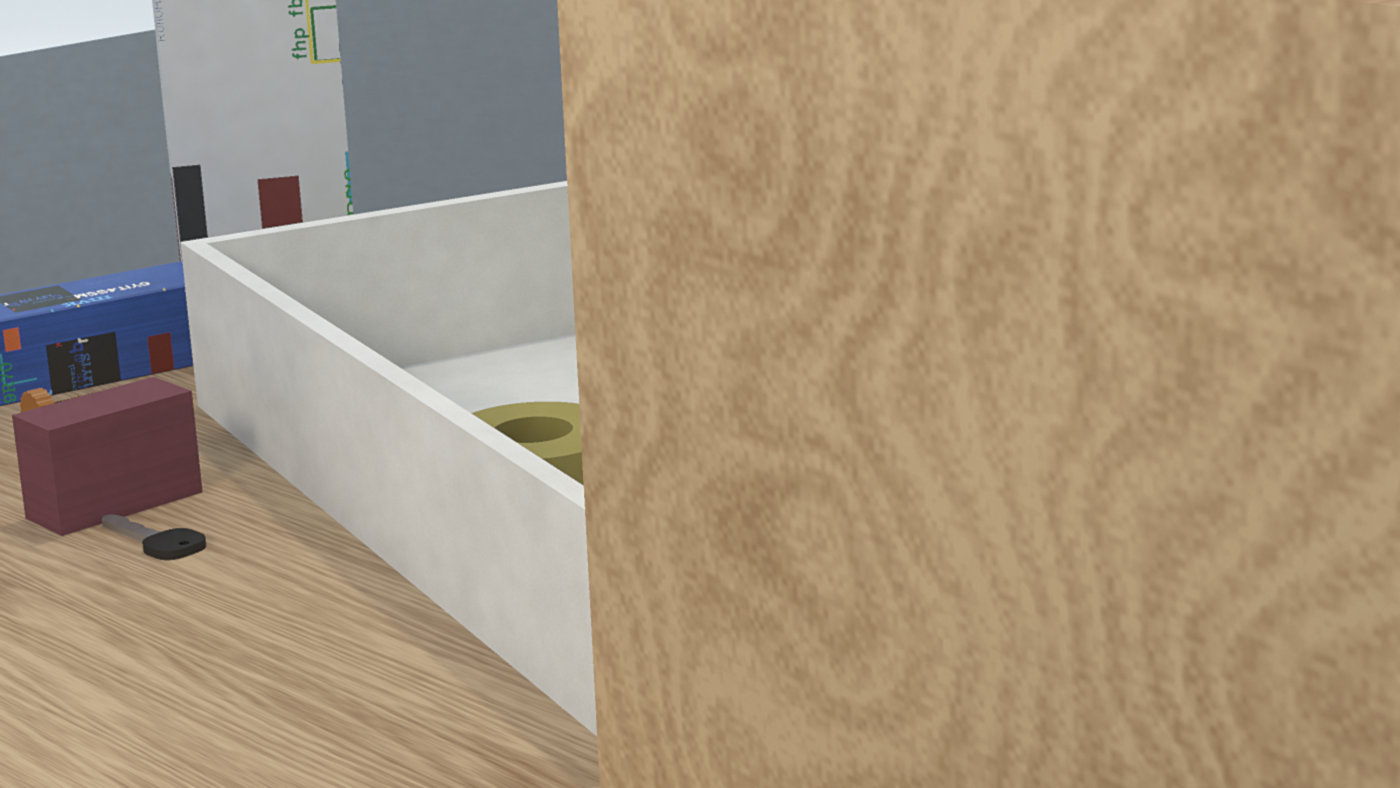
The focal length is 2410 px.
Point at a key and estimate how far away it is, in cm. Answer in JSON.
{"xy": [159, 540], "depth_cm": 90.6}
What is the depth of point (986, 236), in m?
0.49
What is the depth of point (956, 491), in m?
0.51
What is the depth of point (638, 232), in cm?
57.9
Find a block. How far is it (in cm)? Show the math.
Location: (107, 454)
Edges: (20, 480), (195, 432)
Apparent size = sqrt((195 - 20)**2 + (480 - 432)**2) = 181 px
Real size ~ 6.9 cm
Distance from the camera = focal length * real size / apparent size = 2410 * 6.9 / 181 = 91.9 cm
